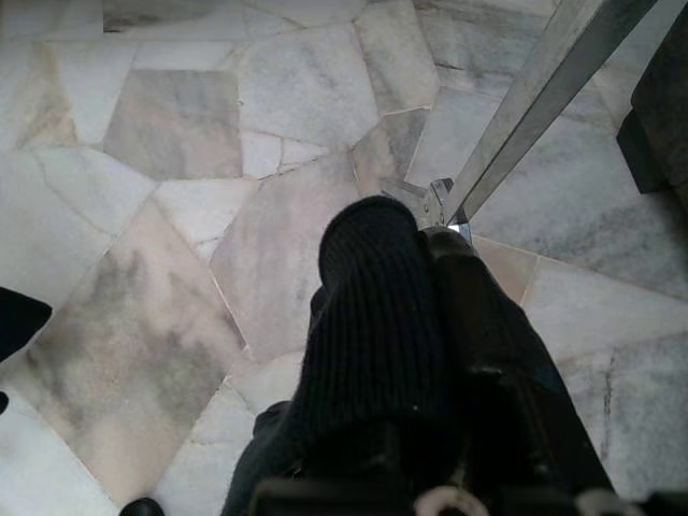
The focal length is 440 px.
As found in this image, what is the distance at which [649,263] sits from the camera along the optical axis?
71.7cm

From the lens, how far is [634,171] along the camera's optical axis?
764 millimetres

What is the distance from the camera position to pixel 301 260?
0.74 m

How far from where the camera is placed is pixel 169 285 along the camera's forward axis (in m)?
0.73

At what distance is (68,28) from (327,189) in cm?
69.5

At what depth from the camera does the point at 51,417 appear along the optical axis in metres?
0.67

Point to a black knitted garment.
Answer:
[367, 323]

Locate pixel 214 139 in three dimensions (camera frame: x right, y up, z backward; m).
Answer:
(-0.247, 0.220, -0.830)

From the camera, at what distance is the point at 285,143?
0.82 m

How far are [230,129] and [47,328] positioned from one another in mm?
468

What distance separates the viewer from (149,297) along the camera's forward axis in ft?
2.39

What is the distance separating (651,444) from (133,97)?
3.541ft

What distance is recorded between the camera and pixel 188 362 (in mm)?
687

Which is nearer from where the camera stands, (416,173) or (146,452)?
(146,452)

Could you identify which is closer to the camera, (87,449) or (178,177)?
(87,449)

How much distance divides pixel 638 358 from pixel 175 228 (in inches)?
30.98

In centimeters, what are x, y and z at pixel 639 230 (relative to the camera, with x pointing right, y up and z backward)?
(50.3, 4.1, -73.7)
